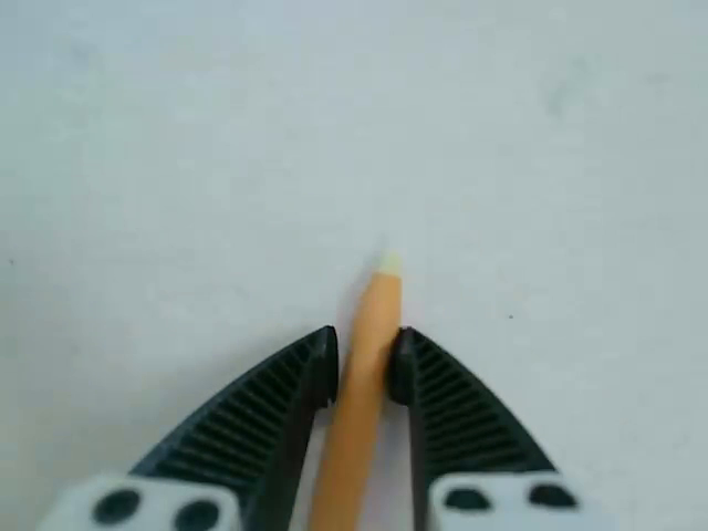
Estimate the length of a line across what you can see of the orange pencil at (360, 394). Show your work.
Real span: about 1.1 cm
Endpoints: (340, 390), (382, 399)
Span in the image = sqrt((382 - 340)^2 + (399 - 390)^2) = 43 px
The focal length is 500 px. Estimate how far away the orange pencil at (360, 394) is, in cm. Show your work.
Distance = focal length * real span / span in the image = 500 * 1.1 / 43 = 12.8 cm
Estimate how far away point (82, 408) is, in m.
0.132
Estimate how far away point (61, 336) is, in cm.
13.3
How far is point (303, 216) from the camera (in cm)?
14.7
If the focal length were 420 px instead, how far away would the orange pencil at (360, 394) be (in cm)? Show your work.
Distance = focal length * real span / span in the image = 420 * 1.1 / 43 = 10.7 cm
